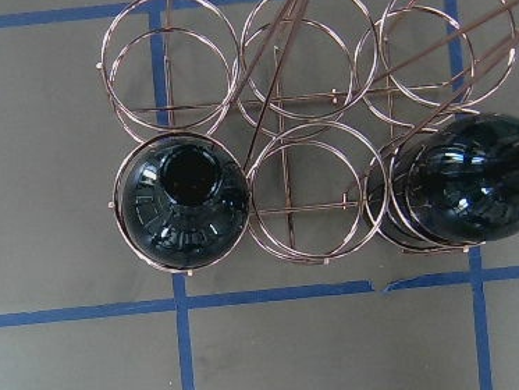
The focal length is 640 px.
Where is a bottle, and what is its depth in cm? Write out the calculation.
Pixel: (477, 178)
Endpoints: (505, 115), (506, 235)
Size in pixels = √((506 - 505)² + (235 - 115)²) = 120 px
Actual size ≈ 6.5 cm
Depth = focal length · actual size / size in pixels = 640 · 6.5 / 120 = 34.7 cm
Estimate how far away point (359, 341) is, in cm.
51.7
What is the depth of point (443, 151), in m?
0.361
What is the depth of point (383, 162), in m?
0.404
